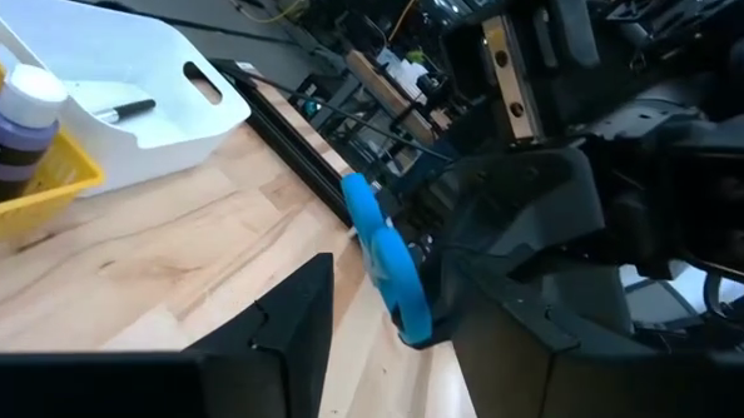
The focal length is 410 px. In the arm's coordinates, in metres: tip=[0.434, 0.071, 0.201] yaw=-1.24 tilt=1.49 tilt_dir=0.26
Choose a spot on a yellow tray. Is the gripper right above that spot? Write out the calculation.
Yellow tray: at (69, 172)
Spot straight below the gripper: (394, 272)
Offset right in the image ≈ -0.126 m
Offset up in the image ≈ 0.154 m
Image right, in the arm's axes = (cos(yaw), sin(yaw)) = (cos(-1.24), sin(-1.24)) = (0.325, -0.946)
Image up, in the arm's axes = (-sin(yaw), cos(yaw)) = (0.946, 0.325)
Move = offset right × image right + offset up × image up = -0.126 × (0.325, -0.946) + 0.154 × (0.946, 0.325) = (0.105, 0.169) m
New position = tip + move = (0.434, 0.071) + (0.105, 0.169) = (0.539, 0.240) m
Distance to move = √(0.105² + 0.169²) = 0.199 m
Lined up (within 0.02 m)? 0.199 ≥ 0.02, so no
